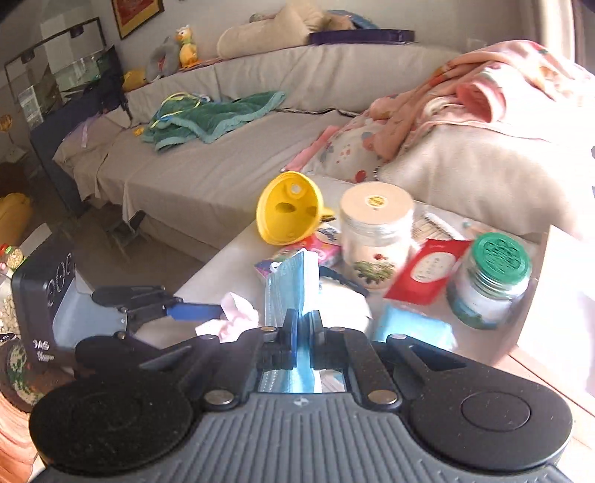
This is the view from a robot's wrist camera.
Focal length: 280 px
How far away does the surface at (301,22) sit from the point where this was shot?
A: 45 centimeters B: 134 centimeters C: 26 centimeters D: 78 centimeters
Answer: D: 78 centimeters
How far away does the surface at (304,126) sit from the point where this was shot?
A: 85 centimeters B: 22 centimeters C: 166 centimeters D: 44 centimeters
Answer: A: 85 centimeters
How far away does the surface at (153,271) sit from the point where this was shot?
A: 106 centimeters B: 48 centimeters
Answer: A: 106 centimeters
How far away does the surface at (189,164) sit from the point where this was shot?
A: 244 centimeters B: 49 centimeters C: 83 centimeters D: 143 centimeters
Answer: C: 83 centimeters
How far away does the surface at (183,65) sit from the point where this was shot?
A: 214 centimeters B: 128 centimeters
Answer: B: 128 centimeters
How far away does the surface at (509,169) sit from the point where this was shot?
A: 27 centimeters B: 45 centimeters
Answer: A: 27 centimeters
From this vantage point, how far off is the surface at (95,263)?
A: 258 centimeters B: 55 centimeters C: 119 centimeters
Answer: C: 119 centimeters
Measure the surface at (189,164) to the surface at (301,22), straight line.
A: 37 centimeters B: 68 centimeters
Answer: B: 68 centimeters
